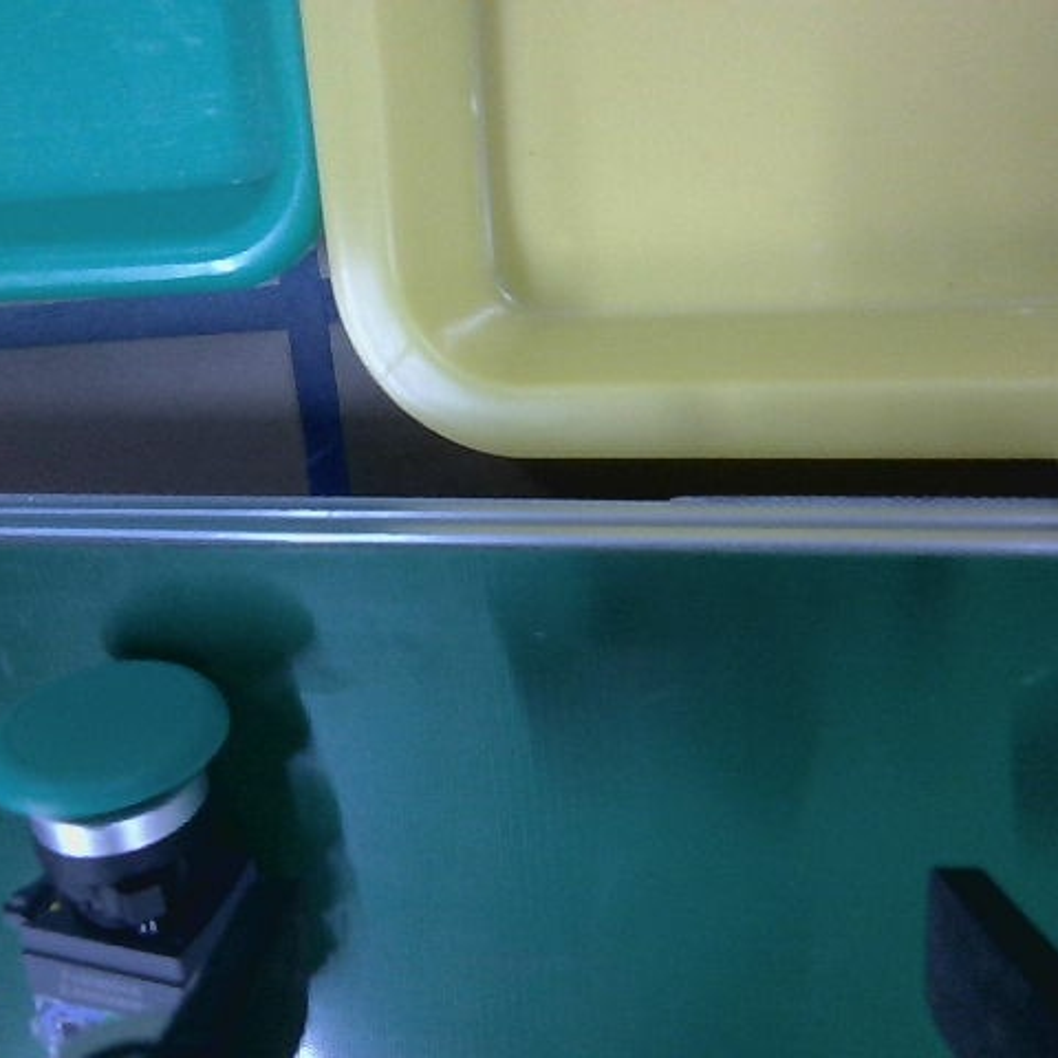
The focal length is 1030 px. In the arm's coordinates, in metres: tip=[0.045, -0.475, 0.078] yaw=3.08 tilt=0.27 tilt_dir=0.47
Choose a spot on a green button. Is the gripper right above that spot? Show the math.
Green button: at (104, 739)
Going straight down, the gripper lands at: (620, 857)
Offset right in the picture ≈ -0.086 m
Offset up in the picture ≈ 0.020 m
Picture right, in the arm's axes = (cos(yaw), sin(yaw)) = (cos(3.08), sin(3.08)) = (-0.998, 0.062)
Picture up, in the arm's axes = (-sin(yaw), cos(yaw)) = (-0.062, -0.998)
Move = offset right × picture right + offset up × picture up = -0.086 × (-0.998, 0.062) + 0.020 × (-0.062, -0.998) = (0.085, -0.025) m
New position = tip + move = (0.045, -0.475) + (0.085, -0.025) = (0.130, -0.500) m
Length of the move = √(0.085² + (-0.025)²) = 0.089 m
Lined up (within 0.02 m)? 0.089 ≥ 0.02, so no
